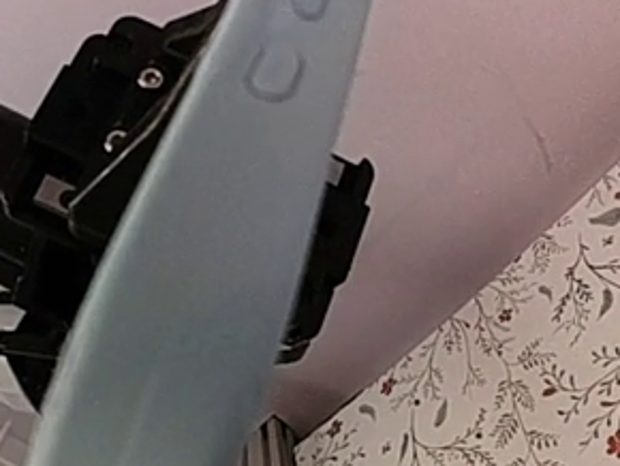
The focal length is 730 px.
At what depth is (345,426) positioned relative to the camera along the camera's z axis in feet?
2.071

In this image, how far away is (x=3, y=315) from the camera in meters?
0.332

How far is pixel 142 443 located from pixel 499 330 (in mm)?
553

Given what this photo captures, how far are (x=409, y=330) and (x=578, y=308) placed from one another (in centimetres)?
22.5

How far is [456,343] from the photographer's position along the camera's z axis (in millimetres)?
597

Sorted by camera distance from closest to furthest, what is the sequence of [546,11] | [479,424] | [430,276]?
[479,424], [546,11], [430,276]

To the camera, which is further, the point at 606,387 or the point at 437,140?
the point at 437,140

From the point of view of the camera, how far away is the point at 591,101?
64.2 centimetres

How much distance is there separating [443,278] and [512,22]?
0.248 m

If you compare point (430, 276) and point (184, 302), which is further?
point (430, 276)

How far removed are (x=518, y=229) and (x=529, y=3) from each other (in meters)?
0.212

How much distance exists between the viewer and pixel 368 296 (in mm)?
692

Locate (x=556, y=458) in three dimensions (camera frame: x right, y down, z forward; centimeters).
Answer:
(16.0, 14.0, 43.4)

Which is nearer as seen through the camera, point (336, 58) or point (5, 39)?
point (336, 58)

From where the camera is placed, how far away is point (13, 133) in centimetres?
26.1

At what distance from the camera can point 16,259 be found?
0.894ft

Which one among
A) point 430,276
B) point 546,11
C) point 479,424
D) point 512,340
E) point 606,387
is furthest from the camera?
point 430,276

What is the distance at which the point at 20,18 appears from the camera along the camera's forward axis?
552 millimetres

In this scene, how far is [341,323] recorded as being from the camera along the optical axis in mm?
698

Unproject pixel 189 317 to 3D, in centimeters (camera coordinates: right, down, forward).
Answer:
(-0.7, 0.5, 4.3)

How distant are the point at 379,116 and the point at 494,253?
0.587ft

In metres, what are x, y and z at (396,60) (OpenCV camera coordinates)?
(0.075, -0.146, 0.608)

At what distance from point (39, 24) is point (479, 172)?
40.5cm
